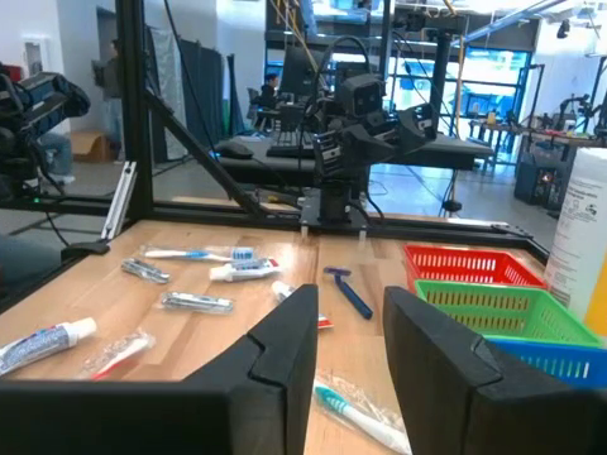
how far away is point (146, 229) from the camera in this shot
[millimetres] About 724 millimetres.
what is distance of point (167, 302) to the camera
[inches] Approximately 19 inches.
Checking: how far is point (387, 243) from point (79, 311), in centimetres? Straight line: 49 centimetres.
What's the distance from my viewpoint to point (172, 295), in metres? Its depth is about 0.48 metres.
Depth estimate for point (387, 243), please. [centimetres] About 74 centimetres from the camera.
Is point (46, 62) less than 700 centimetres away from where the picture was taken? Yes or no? Yes.
